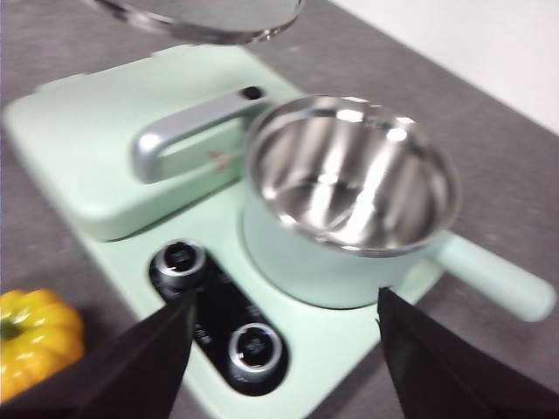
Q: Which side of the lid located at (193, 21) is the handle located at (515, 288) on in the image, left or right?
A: right
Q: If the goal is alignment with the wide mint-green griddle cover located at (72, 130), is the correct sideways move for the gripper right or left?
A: left
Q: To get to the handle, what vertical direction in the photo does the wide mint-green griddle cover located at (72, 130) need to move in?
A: down
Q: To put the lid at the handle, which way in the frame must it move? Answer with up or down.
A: down
